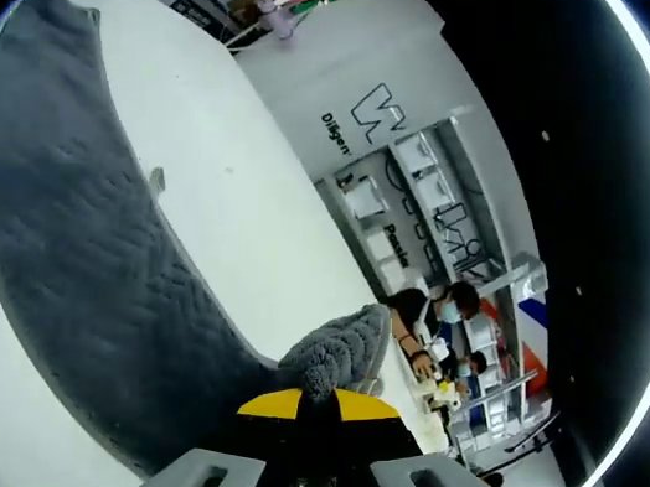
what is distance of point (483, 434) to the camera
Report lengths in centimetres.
About 278 cm.
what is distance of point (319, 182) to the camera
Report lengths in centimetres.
About 261 cm.
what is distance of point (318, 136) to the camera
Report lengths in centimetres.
About 250 cm.
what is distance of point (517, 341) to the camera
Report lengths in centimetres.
About 217 cm.
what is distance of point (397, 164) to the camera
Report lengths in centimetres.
About 246 cm.
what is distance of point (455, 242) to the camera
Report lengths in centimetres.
About 260 cm.
